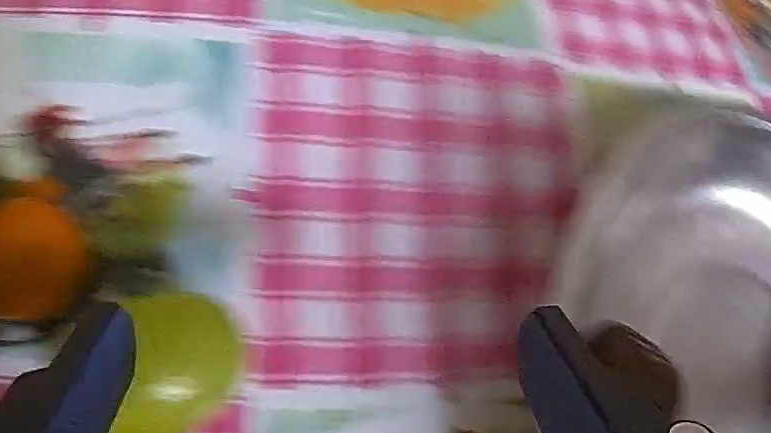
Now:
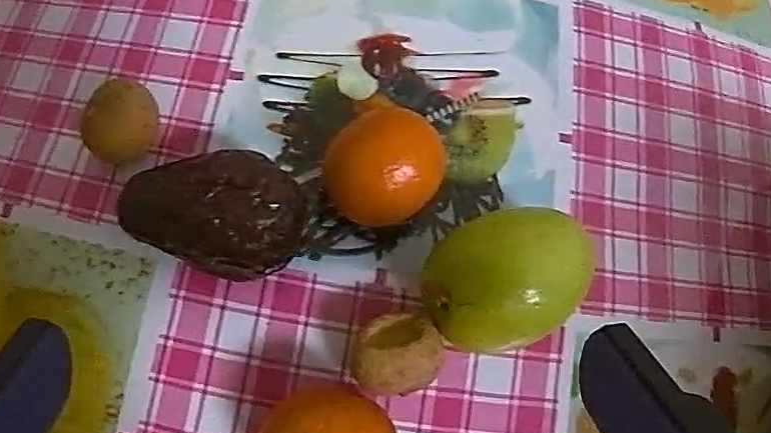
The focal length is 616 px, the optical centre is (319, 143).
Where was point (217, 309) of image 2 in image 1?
out of view
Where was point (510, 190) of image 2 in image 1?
[182, 260]
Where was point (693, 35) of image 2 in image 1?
[415, 50]
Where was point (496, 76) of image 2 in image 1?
[163, 135]
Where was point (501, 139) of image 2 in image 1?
[162, 206]
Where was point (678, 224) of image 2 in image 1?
[391, 274]
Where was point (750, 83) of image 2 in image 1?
[493, 95]
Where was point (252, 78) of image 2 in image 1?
out of view
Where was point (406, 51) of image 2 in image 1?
[65, 122]
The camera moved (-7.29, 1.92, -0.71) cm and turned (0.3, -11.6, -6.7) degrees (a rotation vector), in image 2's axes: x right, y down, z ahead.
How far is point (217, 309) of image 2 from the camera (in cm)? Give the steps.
Same point in image 1: out of view, so can't triangulate
Depth ≈ 17.5 cm
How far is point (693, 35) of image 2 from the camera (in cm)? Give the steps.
Same point in image 1: (415, 50)
Lens distortion: too large to triangulate
Depth ≈ 22.4 cm
